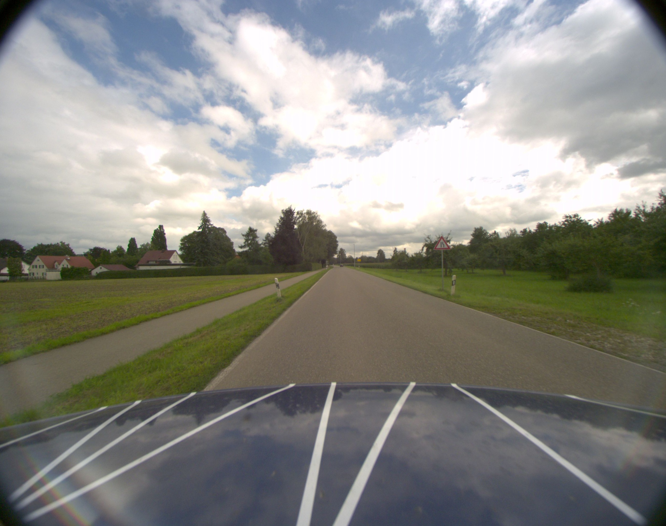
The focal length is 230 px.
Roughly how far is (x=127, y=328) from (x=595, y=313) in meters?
15.9

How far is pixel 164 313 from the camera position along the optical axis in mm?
11319

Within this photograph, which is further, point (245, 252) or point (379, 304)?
point (245, 252)

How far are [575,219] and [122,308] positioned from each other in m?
67.3

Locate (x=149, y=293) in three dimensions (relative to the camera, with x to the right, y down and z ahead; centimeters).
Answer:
(-1873, 285, 2376)

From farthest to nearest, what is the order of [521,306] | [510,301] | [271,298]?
[271,298]
[510,301]
[521,306]

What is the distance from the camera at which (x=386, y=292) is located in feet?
43.0

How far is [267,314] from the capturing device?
784cm

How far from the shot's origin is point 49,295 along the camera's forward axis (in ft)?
84.8

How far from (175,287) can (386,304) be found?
3096cm

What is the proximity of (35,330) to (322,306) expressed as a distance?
39.2 feet

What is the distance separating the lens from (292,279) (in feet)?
105

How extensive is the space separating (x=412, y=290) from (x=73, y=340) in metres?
14.6

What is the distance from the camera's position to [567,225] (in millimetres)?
43166

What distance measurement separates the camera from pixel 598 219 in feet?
134

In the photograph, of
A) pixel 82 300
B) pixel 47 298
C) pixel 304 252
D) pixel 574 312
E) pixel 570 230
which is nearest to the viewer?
pixel 574 312

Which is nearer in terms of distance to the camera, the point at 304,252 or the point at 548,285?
the point at 548,285

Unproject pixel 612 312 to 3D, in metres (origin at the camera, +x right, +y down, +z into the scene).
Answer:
(9.52, 1.61, 8.02)

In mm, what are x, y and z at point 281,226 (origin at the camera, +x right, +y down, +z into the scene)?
(-16432, -12085, 73228)

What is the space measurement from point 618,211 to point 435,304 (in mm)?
53463

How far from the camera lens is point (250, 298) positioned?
591 inches

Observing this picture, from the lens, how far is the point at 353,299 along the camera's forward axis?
10604mm

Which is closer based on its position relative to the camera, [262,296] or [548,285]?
[262,296]
